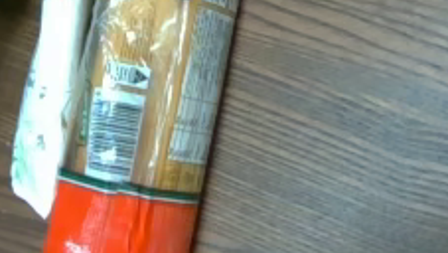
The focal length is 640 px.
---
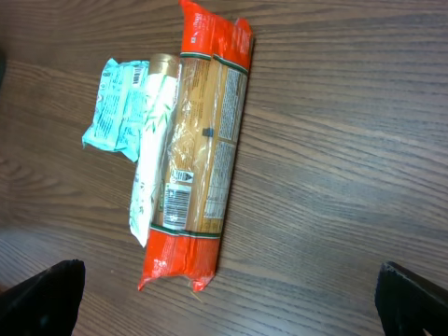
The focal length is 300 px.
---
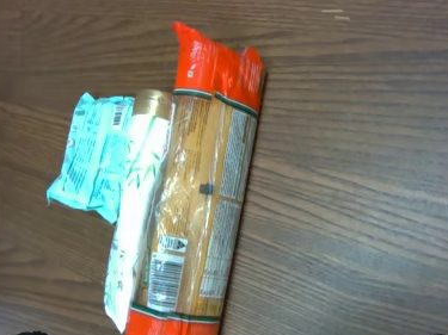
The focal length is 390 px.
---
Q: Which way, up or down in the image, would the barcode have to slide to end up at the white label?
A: Up
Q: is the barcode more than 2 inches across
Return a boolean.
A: False
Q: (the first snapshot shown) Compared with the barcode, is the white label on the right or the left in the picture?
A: Right
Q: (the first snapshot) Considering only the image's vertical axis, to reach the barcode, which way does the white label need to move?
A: Down
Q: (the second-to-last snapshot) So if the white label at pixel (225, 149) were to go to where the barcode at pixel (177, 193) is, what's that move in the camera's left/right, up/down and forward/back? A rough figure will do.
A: Left by 2 inches, down by 2 inches, back by 1 inch
